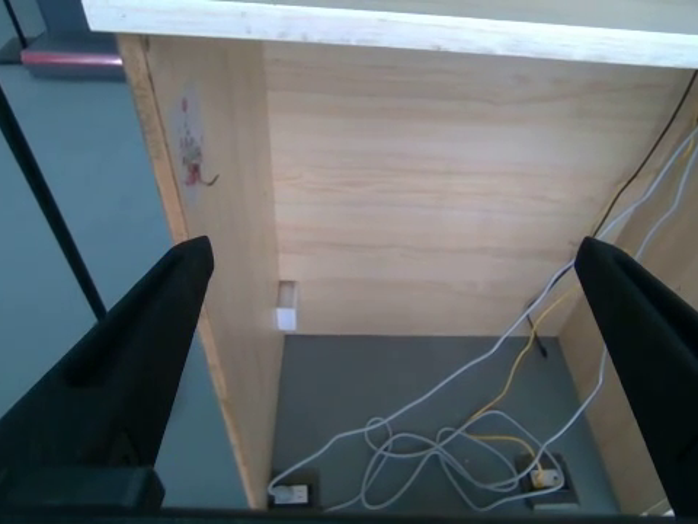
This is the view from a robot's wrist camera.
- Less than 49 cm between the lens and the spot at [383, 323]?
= No.
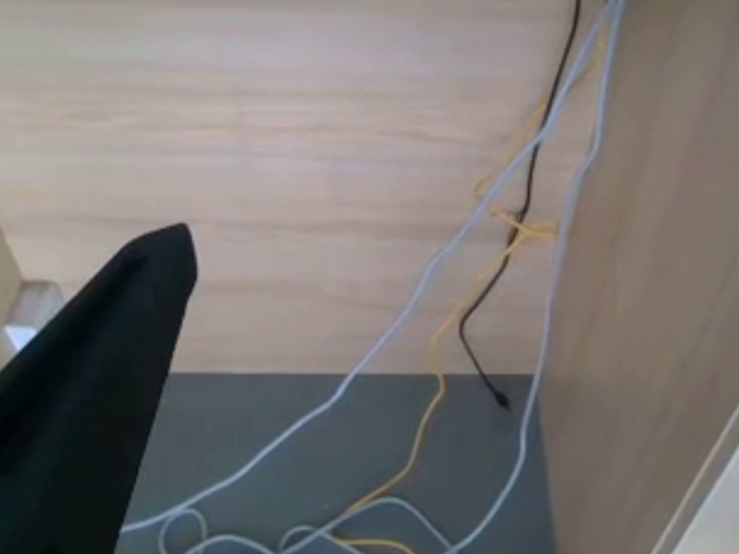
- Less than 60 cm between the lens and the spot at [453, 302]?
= No.
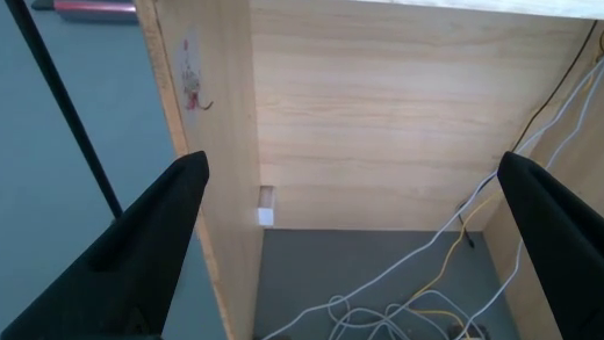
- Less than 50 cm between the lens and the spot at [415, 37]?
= No.
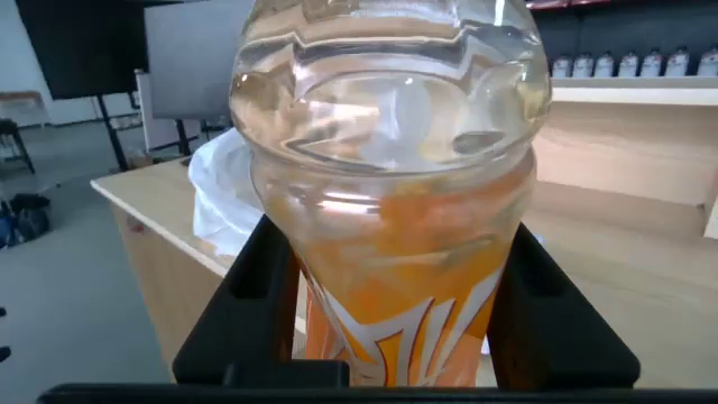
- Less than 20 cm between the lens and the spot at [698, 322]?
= No.
